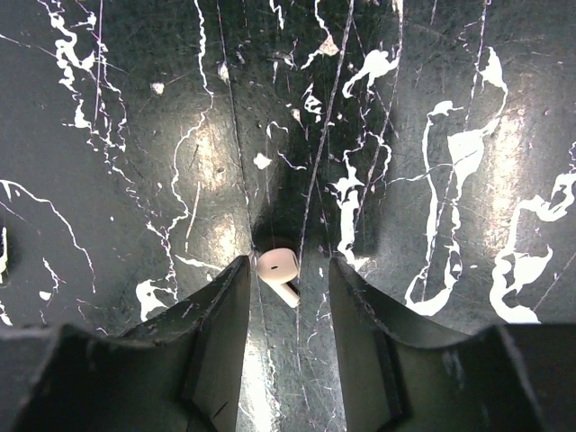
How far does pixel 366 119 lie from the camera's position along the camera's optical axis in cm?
13.4

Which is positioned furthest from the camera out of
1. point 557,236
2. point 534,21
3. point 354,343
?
point 557,236

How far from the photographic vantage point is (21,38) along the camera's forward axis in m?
0.133

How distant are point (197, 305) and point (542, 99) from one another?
0.138 meters

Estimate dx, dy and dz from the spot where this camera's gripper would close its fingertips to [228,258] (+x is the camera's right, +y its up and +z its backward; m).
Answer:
(-0.027, 0.001, -0.014)

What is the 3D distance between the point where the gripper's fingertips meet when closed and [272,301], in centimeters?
3.0

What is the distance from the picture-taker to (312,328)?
17.5 centimetres

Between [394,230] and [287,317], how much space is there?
67 millimetres

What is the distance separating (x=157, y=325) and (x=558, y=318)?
176mm

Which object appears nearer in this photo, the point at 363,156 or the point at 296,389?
the point at 363,156

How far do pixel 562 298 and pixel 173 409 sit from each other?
0.172 metres

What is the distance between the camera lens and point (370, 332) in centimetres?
7.3

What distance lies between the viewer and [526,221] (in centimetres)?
14.5

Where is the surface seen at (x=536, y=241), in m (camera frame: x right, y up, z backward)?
(0.104, -0.009, -0.148)

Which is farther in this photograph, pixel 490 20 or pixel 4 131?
pixel 4 131

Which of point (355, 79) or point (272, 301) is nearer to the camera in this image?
point (355, 79)

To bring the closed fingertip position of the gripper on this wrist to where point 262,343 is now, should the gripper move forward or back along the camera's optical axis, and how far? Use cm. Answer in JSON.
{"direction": "forward", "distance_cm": 3.2}

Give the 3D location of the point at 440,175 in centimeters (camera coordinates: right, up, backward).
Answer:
(5.9, 1.8, -14.0)

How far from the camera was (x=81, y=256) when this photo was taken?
16.9 cm

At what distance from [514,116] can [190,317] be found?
0.432 feet

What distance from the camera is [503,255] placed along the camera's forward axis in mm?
151

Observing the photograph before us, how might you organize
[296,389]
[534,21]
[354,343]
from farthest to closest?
[296,389] → [534,21] → [354,343]

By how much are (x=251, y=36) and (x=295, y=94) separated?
26 mm

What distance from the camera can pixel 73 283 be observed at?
176 millimetres

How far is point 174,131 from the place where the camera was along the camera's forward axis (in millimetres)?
142

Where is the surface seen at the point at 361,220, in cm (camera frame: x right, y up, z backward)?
(3.0, 0.0, -15.0)

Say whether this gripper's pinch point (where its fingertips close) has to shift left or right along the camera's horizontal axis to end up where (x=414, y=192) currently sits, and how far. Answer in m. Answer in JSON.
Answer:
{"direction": "right", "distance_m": 0.052}
